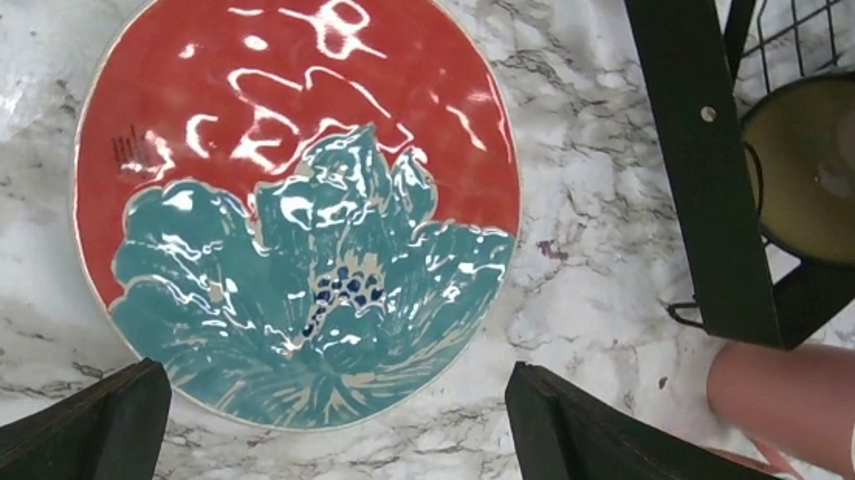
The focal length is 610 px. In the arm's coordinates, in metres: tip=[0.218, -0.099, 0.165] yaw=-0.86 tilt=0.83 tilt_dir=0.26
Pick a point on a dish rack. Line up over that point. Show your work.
Dish rack: at (736, 16)
Going straight down, the gripper lands at: (215, 301)
Gap right in the picture ~ 0.240 m
Gap up in the picture ~ 0.134 m
Picture right, in the arm's axes = (cos(yaw), sin(yaw)) = (cos(-0.86), sin(-0.86)) = (0.652, -0.758)
Picture up, in the arm's axes = (-sin(yaw), cos(yaw)) = (0.758, 0.652)
Move = gap right * picture right + gap up * picture up = 0.240 * (0.652, -0.758) + 0.134 * (0.758, 0.652) = (0.258, -0.095) m
Goal = tip + move = (0.218, -0.099) + (0.258, -0.095) = (0.476, -0.194) m
Length of the move = sqrt(0.258**2 + (-0.095)**2) = 0.275 m
Lined up before moving (within 0.02 m)? 0.275 >= 0.02, so no
